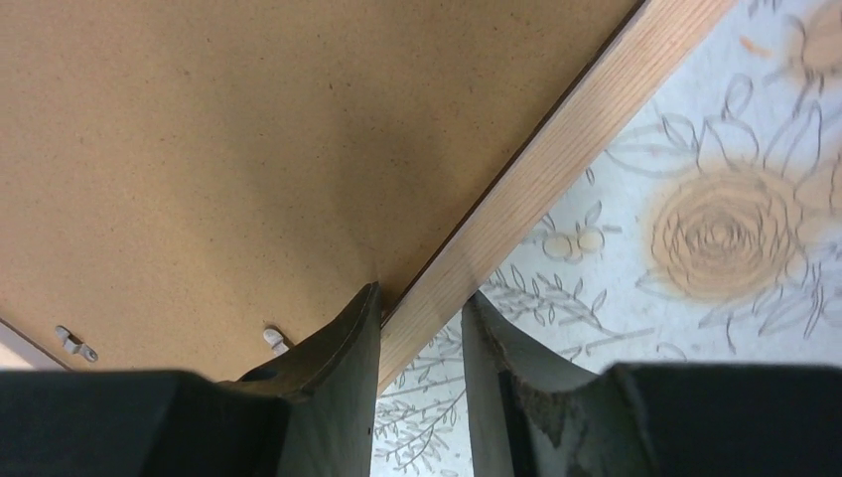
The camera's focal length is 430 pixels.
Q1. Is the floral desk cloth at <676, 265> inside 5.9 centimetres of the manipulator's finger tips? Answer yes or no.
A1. No.

